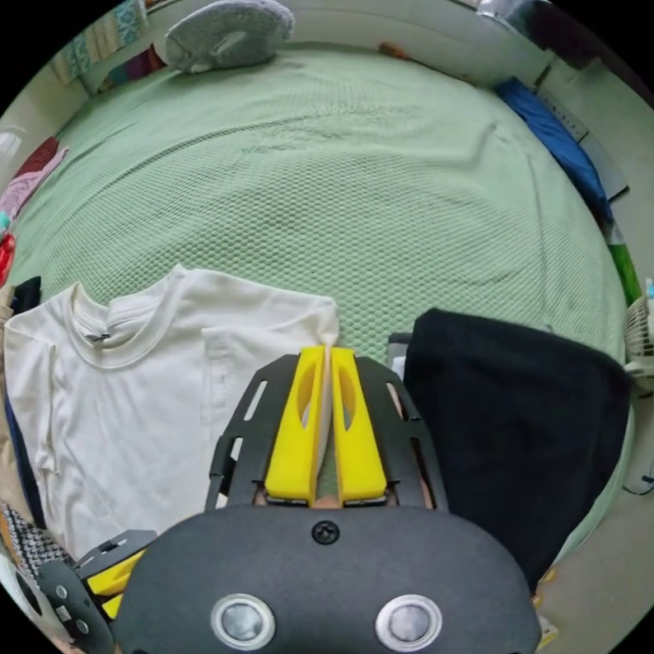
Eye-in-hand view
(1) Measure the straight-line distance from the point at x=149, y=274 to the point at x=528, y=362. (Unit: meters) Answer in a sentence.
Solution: distance from the point at x=149, y=274 to the point at x=528, y=362 is roughly 0.41 m
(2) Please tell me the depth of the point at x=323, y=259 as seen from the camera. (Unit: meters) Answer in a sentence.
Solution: Measured from the camera, the point at x=323, y=259 is 0.26 m away.
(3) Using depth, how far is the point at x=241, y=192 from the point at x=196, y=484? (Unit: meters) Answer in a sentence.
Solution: A string stretched from the point at x=241, y=192 to the point at x=196, y=484 would measure 0.37 m.
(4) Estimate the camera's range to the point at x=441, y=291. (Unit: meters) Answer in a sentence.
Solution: The distance from the camera to the point at x=441, y=291 comes out to 0.26 m.
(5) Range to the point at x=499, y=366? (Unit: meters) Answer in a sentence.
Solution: Looking through the camera, the point at x=499, y=366 is about 0.14 m away.
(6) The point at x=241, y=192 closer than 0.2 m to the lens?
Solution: No.
